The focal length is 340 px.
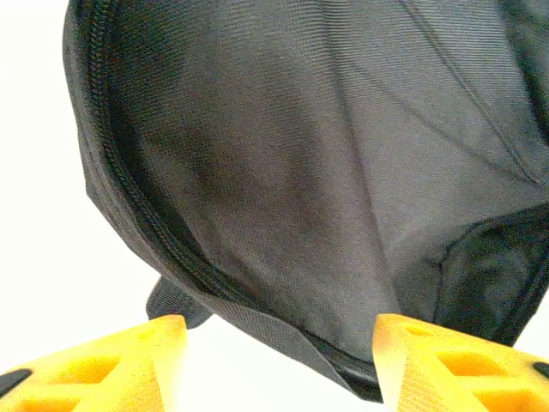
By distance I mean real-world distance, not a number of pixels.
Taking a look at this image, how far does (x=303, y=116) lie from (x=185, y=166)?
0.057m

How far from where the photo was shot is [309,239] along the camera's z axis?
16.6cm

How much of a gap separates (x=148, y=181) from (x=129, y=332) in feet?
0.230

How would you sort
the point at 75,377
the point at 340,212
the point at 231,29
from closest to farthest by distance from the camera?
the point at 75,377 < the point at 231,29 < the point at 340,212

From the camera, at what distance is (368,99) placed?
16.9 cm

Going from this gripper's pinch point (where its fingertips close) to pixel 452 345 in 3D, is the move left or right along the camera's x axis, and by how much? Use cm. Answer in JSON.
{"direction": "right", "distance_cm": 3.6}

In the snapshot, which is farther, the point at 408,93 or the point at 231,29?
the point at 408,93

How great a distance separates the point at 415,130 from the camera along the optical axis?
184 millimetres

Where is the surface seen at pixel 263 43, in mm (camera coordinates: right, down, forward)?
(-5, -68, 141)

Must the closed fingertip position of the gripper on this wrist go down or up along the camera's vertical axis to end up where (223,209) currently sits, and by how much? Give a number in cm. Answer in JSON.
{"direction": "up", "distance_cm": 3.3}

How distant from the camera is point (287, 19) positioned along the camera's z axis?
0.141 m

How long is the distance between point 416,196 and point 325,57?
0.307 ft

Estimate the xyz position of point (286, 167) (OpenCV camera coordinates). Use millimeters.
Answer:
(5, -17, 159)

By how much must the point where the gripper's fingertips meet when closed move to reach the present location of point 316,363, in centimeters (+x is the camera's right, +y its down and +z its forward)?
(1.7, 3.6, 5.6)

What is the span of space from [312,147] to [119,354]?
11.7 centimetres

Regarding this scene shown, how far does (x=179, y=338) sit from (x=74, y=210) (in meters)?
0.150

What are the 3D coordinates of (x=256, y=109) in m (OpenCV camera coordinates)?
(-0.009, -0.042, 0.150)

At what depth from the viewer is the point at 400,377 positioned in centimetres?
7.6

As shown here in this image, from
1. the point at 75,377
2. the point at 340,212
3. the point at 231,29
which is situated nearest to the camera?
the point at 75,377

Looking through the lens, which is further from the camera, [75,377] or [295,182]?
[295,182]

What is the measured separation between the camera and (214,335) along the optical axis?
0.242 m

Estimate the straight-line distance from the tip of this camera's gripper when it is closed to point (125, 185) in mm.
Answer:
72

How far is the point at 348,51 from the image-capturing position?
0.157 metres

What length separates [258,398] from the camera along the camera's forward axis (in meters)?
0.262

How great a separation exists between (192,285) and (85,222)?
113 millimetres

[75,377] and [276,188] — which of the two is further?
[276,188]

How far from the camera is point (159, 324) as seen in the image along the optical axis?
0.082 m
